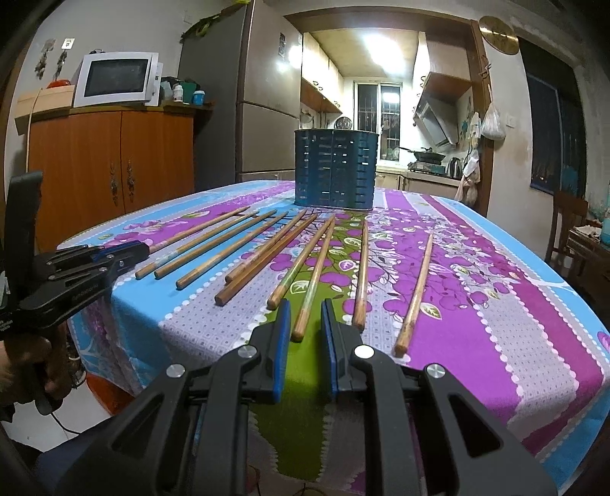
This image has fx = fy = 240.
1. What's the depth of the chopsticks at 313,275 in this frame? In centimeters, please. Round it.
18 cm
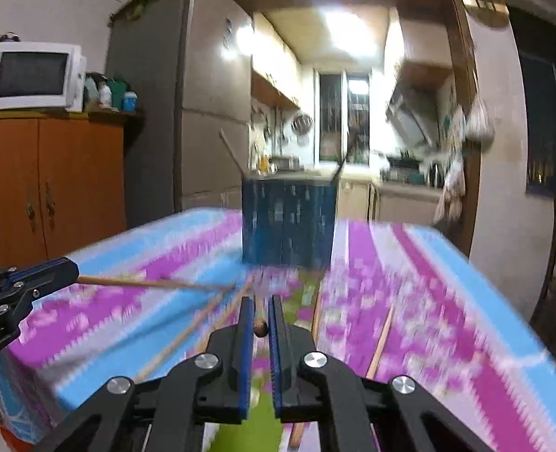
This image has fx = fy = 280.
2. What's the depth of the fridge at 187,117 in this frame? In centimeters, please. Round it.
102 cm
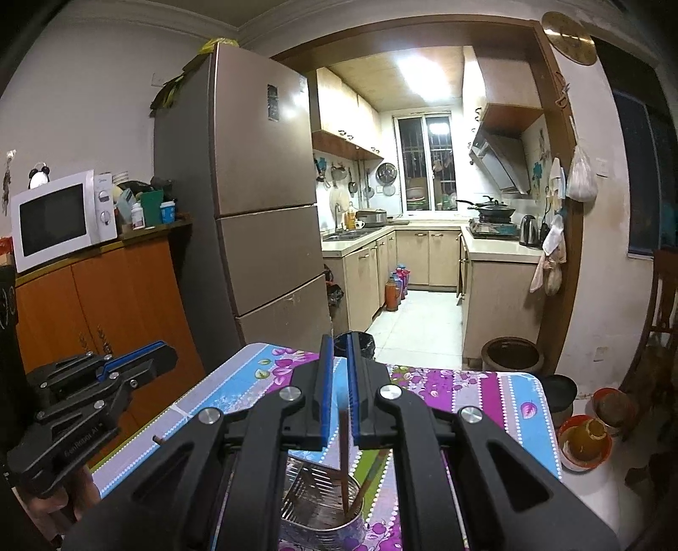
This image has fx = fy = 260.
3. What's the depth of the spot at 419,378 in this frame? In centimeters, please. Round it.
52 cm
